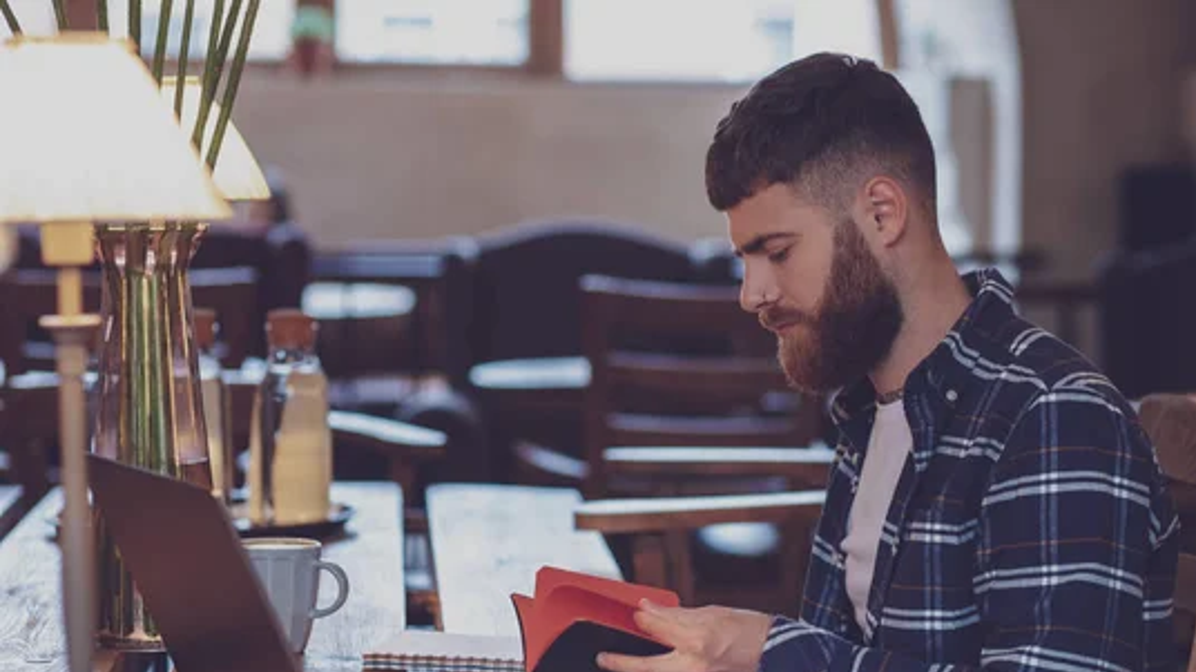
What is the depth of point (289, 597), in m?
2.56
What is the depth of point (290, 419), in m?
3.43
